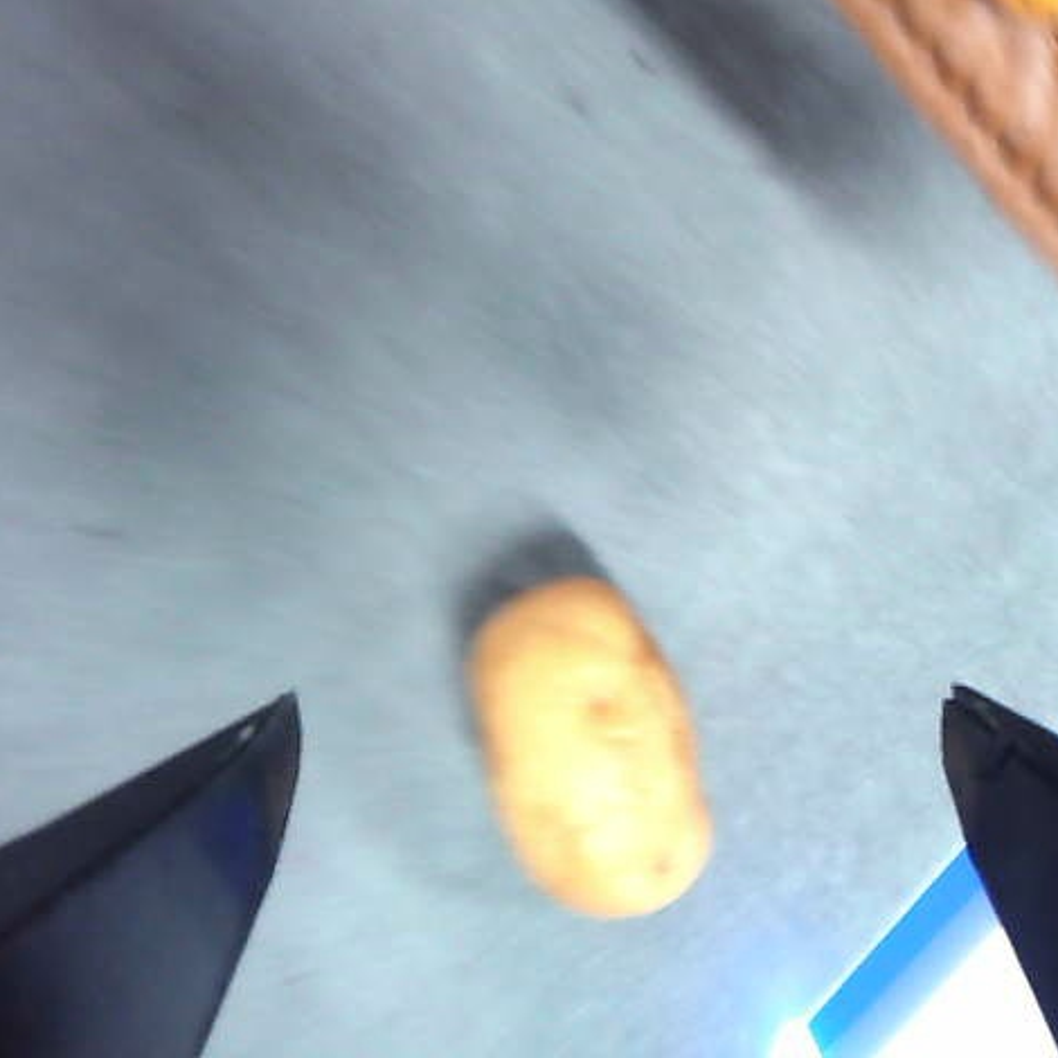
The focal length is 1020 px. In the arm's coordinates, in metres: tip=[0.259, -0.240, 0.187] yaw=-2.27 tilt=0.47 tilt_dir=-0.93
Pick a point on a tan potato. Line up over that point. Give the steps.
Tan potato: at (579, 703)
Spot straight below the gripper: (564, 673)
Offset right in the image: about 0.004 m
Offset up in the image: about -0.008 m
Image right, in the arm's axes = (cos(yaw), sin(yaw)) = (cos(-2.27), sin(-2.27)) = (-0.644, -0.765)
Image up, in the arm's axes = (-sin(yaw), cos(yaw)) = (0.765, -0.644)
Move = offset right * image right + offset up * image up = 0.004 * (-0.644, -0.765) + (-0.008) * (0.765, -0.644) = (-0.009, 0.002) m
Goal = tip + move = (0.259, -0.240) + (-0.009, 0.002) = (0.250, -0.238) m
Length of the move = sqrt((-0.009)^2 + 0.002^2) = 0.009 m
Lined up already (within 0.02 m)? 0.009 < 0.02, so yes
